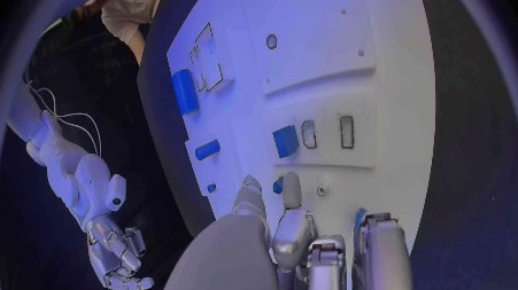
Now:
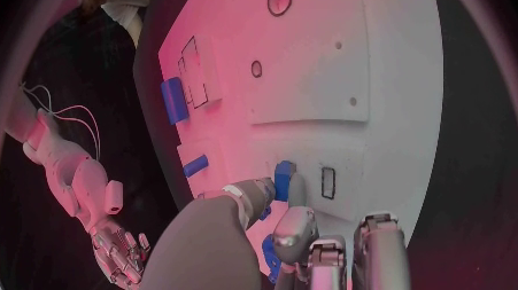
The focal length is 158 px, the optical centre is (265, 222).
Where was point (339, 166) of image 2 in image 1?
[356, 112]
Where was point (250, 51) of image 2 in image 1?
[265, 27]
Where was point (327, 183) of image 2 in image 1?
[346, 133]
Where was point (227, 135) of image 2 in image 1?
[241, 113]
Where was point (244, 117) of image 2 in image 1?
[258, 90]
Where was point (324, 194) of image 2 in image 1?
[344, 145]
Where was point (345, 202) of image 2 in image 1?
[364, 149]
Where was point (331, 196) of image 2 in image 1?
[351, 145]
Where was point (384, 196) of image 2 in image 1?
[400, 136]
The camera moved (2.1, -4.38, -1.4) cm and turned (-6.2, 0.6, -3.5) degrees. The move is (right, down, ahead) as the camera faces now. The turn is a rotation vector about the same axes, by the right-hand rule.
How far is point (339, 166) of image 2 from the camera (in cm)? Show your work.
In image 1: (356, 112)
Lens distortion: too large to triangulate
Depth by eye ≈ 11.3 cm
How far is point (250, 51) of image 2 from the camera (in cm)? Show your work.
In image 1: (265, 27)
Lens distortion: too large to triangulate
Depth by eye ≈ 10.6 cm
